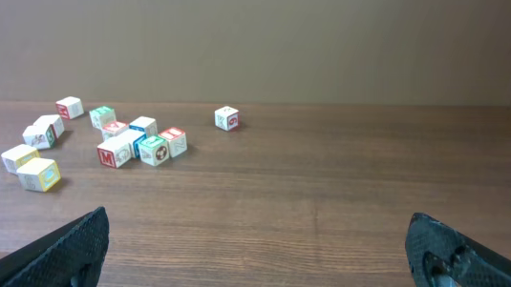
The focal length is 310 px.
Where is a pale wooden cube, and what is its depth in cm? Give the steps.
Location: (38, 174)
Endpoints: (29, 160), (48, 188)
Size in pixels = √((48 − 29)² + (188 − 160)²) = 34 px
Real size ≈ 4.4 cm
Depth = focal length × real size ÷ size in pixels = 310 × 4.4 ÷ 34 = 40.1 cm
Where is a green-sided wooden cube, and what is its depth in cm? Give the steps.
Location: (153, 145)
Endpoints: (151, 137), (156, 165)
Size in pixels = √((156 − 151)² + (165 − 137)²) = 28 px
Real size ≈ 4.0 cm
Depth = focal length × real size ÷ size in pixels = 310 × 4.0 ÷ 28 = 44.3 cm
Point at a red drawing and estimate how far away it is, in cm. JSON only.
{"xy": [106, 156], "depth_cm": 42.8}
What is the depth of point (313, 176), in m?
0.416
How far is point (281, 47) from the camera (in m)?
0.594
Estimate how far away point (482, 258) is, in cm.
6.5
